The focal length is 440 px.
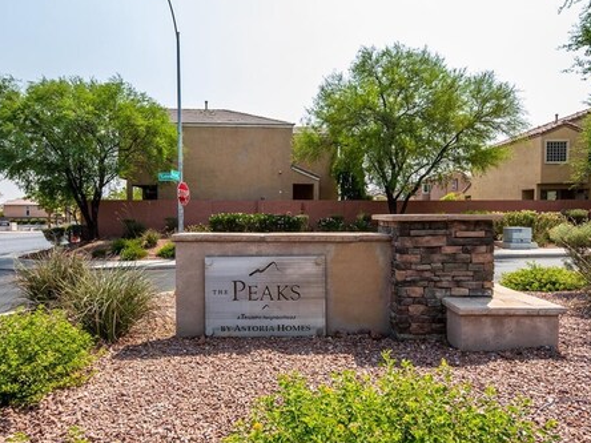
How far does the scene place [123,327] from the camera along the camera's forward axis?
5.92 m

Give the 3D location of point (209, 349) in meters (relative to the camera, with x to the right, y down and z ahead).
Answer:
(-1.05, 1.58, 5.44)

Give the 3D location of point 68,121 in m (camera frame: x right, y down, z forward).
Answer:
(-10.32, -4.56, 20.37)

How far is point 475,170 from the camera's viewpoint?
26227mm

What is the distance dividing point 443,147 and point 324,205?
8.07m

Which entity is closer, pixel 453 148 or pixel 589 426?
pixel 589 426

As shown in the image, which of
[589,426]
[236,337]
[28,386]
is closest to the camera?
[589,426]

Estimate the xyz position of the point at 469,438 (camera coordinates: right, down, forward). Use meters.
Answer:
(0.83, 1.04, 2.05)

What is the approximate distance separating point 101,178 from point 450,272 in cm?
2124

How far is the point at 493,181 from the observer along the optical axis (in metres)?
37.1

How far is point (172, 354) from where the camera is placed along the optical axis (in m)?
5.28

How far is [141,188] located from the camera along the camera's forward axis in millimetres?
31261

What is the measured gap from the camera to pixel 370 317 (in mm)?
5945

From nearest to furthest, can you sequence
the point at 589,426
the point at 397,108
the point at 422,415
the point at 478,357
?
1. the point at 422,415
2. the point at 589,426
3. the point at 478,357
4. the point at 397,108

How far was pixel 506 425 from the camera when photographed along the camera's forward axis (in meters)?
2.15

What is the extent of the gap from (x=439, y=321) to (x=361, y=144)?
19676 mm

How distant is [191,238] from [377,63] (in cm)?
2133

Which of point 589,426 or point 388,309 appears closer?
point 589,426

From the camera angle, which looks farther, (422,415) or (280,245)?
(280,245)

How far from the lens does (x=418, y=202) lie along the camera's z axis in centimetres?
2941

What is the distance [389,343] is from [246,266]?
2.12 metres

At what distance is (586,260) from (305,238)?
5.51m

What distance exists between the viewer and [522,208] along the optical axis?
1100 inches
